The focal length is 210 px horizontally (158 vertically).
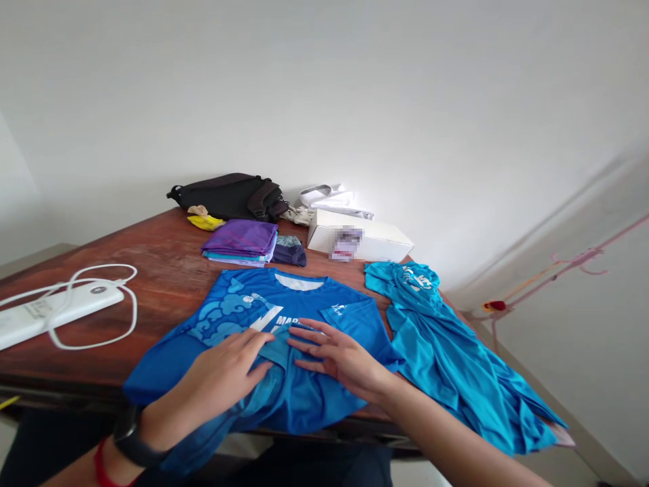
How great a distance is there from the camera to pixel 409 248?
0.746m

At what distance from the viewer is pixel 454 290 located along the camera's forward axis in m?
1.694

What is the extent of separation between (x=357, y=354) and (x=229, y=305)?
0.867 ft

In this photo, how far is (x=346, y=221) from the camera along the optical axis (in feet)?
2.487

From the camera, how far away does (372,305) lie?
1.758ft

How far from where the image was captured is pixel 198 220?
65.5 centimetres

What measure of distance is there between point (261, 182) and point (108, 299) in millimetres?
811

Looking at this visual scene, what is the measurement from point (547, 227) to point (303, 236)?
1.268 meters

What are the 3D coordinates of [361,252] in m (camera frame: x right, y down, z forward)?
(0.119, 0.038, 0.697)

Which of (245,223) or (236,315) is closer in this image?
(236,315)

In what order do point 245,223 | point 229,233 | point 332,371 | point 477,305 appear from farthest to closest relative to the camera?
point 477,305
point 245,223
point 229,233
point 332,371

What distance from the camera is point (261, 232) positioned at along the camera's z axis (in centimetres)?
65.0

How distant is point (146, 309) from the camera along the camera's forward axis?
353mm

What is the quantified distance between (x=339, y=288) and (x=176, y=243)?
493 mm

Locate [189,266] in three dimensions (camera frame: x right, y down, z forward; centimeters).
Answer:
(-33.4, 7.5, 48.2)

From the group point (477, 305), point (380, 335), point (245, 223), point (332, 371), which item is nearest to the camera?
point (332, 371)

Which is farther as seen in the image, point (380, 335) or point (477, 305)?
point (477, 305)

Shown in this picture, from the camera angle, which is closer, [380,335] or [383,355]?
[383,355]

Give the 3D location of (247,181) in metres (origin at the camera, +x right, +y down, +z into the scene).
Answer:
(-0.359, -0.386, 0.931)

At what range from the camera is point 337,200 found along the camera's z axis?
0.981m

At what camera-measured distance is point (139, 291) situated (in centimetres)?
38.2

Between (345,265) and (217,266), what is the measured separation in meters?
0.385

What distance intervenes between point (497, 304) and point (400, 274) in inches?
48.46
